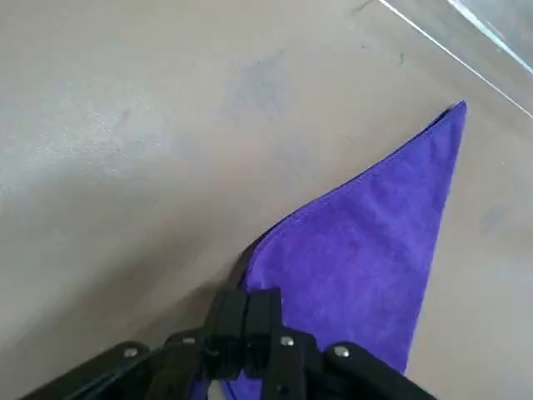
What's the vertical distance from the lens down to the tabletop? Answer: It's 19.3 centimeters up.
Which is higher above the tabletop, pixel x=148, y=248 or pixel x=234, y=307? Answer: It's pixel x=234, y=307.
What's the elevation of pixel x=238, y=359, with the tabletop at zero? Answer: It's 9.1 centimeters up.
